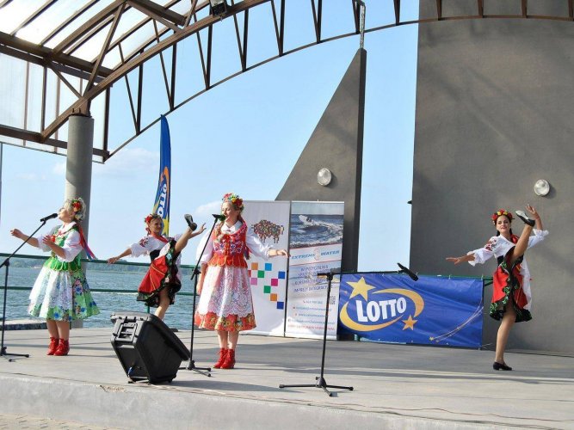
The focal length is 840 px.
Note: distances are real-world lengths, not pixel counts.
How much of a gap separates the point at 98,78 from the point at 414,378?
920 centimetres

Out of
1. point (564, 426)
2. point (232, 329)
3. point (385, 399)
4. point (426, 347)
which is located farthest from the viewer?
point (426, 347)

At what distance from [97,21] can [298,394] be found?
29.1ft

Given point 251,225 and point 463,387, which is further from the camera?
point 251,225

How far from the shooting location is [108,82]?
41.5ft

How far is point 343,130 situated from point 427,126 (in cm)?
125

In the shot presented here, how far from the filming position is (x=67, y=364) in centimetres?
713

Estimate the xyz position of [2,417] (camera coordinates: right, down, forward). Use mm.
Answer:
(-1939, 1380, 5750)

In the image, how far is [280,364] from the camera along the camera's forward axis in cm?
796

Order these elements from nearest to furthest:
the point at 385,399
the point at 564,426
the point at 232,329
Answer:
1. the point at 564,426
2. the point at 385,399
3. the point at 232,329

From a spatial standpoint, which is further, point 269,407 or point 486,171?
point 486,171

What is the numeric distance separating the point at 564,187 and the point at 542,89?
1.44 m

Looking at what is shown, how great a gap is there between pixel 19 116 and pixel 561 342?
8659 mm

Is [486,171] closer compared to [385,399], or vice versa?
[385,399]

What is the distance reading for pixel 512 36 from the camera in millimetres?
12094

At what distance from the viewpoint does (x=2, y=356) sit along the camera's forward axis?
745cm

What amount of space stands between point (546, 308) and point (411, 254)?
2.06 metres

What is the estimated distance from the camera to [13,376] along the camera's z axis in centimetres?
606

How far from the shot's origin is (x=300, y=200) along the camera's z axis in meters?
12.3

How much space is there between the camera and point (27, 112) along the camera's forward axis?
13180 millimetres

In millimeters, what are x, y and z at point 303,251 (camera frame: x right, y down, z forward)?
(229, 511, 11805)

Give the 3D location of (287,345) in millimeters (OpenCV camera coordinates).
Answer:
(11, 1622, 10508)

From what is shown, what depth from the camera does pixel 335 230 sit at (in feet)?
38.8
